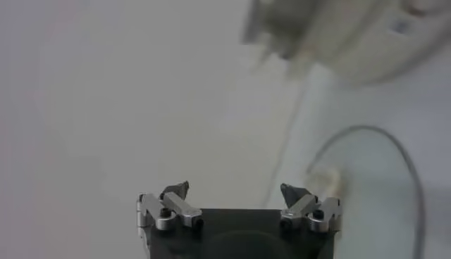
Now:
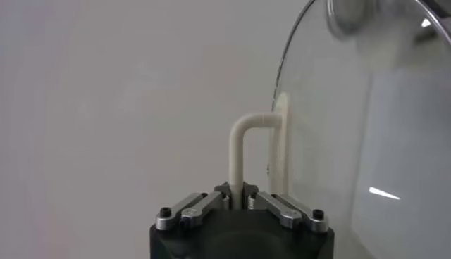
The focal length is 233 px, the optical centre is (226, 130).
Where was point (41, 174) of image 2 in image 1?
out of view
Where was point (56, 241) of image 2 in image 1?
out of view
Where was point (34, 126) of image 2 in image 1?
out of view
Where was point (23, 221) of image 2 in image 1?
out of view
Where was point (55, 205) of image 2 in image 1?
out of view
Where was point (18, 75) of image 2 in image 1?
out of view
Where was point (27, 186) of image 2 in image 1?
out of view
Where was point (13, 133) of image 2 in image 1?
out of view
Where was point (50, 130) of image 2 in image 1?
out of view
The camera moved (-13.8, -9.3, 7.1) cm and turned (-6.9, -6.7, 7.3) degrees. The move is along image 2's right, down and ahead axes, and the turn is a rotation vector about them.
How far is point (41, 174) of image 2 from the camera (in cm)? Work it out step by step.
In image 1: out of view, so can't triangulate
Depth by eye ≈ 71.2 cm
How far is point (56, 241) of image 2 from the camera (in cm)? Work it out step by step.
In image 1: out of view, so can't triangulate
Depth by eye ≈ 74.1 cm
